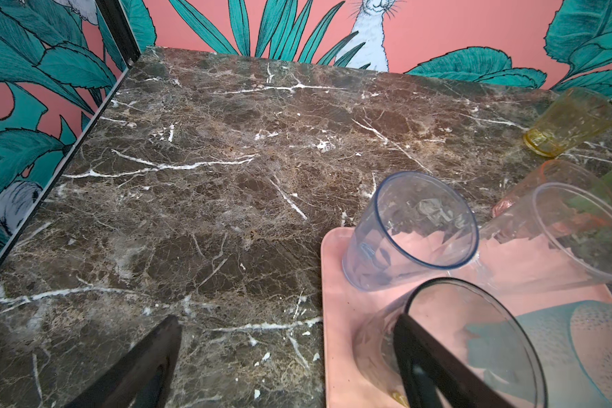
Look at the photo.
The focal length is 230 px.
whats the distance gripper tips -> the tall bluish translucent tumbler near <393, 258>
Answer in mm.
Answer:
About 125 mm.
